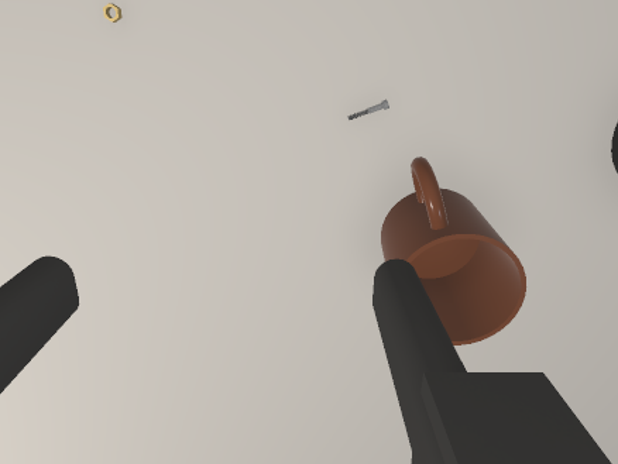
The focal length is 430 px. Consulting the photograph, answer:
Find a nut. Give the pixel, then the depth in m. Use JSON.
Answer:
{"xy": [107, 13], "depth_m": 0.274}

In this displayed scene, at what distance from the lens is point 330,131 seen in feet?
0.979

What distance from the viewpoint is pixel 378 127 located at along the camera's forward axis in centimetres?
29.5

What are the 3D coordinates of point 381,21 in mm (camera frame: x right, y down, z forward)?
(46, -134, 268)

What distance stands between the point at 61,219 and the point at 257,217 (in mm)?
159

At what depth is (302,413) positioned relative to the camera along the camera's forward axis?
40.9 centimetres

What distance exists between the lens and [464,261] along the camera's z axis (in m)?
0.328

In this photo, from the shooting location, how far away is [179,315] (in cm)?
37.2

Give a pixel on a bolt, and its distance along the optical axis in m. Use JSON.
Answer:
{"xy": [370, 110], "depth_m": 0.286}

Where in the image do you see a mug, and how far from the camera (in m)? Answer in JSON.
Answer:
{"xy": [455, 268], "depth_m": 0.331}

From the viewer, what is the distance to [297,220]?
32.8cm

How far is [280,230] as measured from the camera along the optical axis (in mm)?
332

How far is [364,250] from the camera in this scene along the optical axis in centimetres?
33.4

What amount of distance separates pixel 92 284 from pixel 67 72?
17.2 centimetres

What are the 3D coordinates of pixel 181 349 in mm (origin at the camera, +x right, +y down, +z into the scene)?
(-115, 106, 387)
